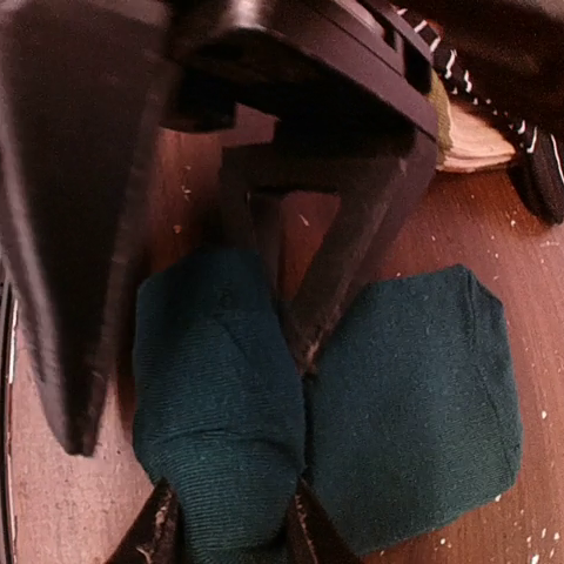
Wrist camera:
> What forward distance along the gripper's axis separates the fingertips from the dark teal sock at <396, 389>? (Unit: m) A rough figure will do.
0.03 m
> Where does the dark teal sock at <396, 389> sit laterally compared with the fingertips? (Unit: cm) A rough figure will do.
right 5 cm
